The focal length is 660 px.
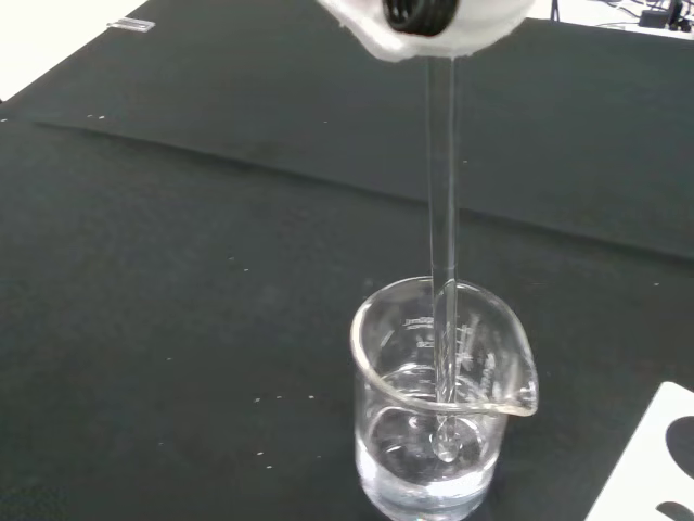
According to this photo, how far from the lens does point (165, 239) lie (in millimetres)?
442

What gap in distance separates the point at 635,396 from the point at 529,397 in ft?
0.446

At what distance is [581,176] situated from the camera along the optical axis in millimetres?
488

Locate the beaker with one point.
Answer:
(438,411)

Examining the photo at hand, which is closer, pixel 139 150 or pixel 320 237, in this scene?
pixel 320 237

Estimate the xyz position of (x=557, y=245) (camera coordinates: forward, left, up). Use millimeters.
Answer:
(434, -136, 10)

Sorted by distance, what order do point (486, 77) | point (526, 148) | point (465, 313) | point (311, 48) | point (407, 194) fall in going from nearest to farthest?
point (465, 313) < point (407, 194) < point (526, 148) < point (486, 77) < point (311, 48)

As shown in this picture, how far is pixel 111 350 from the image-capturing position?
1.229ft

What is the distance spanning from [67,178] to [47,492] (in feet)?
0.833

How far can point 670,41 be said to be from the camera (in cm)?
64.2

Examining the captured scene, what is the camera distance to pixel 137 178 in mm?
490

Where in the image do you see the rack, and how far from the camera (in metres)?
[652,467], 0.320 metres

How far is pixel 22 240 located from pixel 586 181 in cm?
39.2

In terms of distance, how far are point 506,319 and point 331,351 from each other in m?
0.133

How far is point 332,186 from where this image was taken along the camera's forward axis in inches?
19.02

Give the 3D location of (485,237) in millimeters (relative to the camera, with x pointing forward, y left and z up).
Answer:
(441, -90, 16)

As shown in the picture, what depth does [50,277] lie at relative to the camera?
1.368ft

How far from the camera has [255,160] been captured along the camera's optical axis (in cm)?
50.7

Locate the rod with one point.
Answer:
(440, 216)
